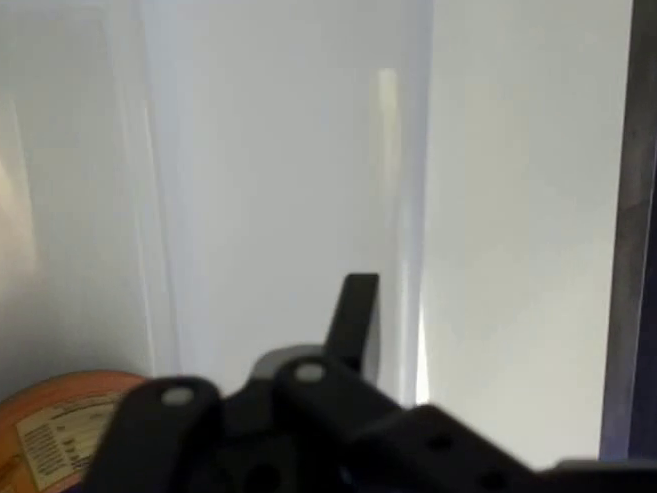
Give me the difference in range between pixel [600, 195] and pixel [76, 304], the first being farther.
about 4.7 in
please estimate depth for the tub at pixel [34, 441]
about 9.2 in
How far apart are the tub at pixel [34, 441] and pixel [457, 488] in real space, point to point?
about 7.3 in
The desk at pixel [529, 159] from pixel [122, 57], distance?
about 7.8 in
From where this photo was taken, how far away is pixel [457, 488]?
about 3.2 in
Is pixel [517, 388] less than 30 in away from where the picture was taken? Yes or no?
yes
Please give distance of pixel [600, 195] from pixel [376, 99].
about 6.5 in
